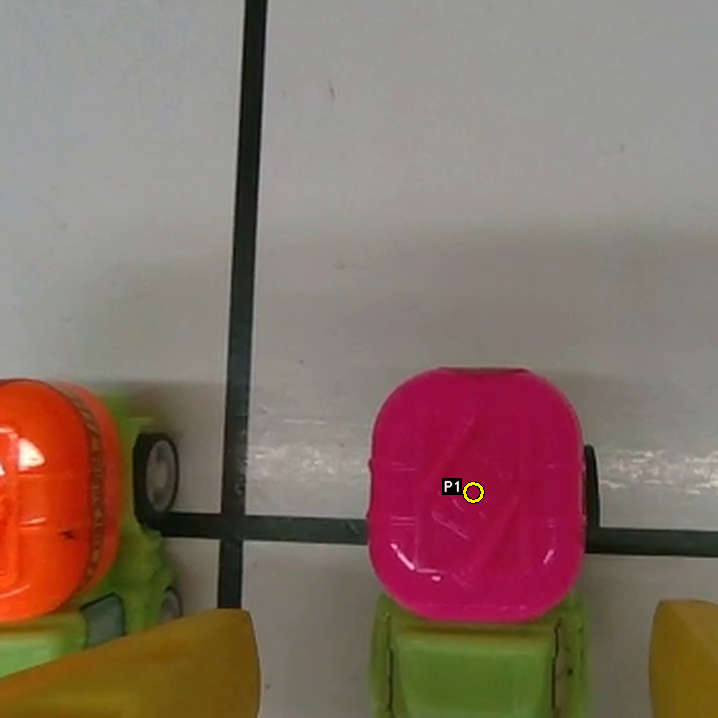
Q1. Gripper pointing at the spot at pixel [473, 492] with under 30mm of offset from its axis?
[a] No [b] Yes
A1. b

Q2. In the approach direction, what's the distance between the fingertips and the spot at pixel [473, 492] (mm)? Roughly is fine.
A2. 5mm

